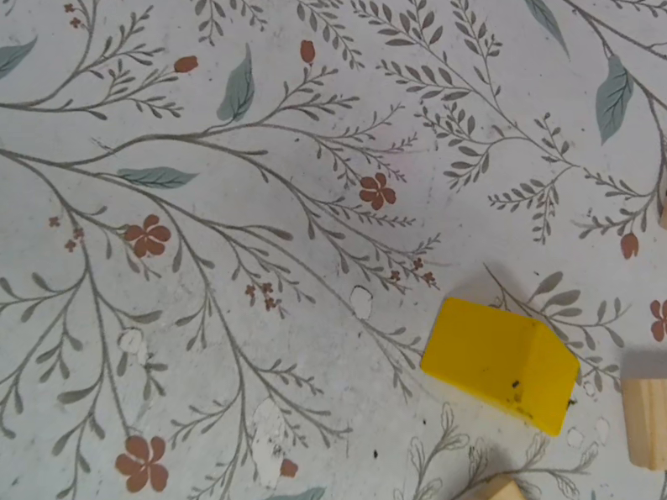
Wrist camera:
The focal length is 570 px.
> Suppose two grippers wait at opposite side edges of the image. Which one, right or left, has the shorter reach to the yellow roof?
right
> Drag the yellow roof horizontally toward the nearest side edge of the frame. Which of its sides is at the front, right or left?
right
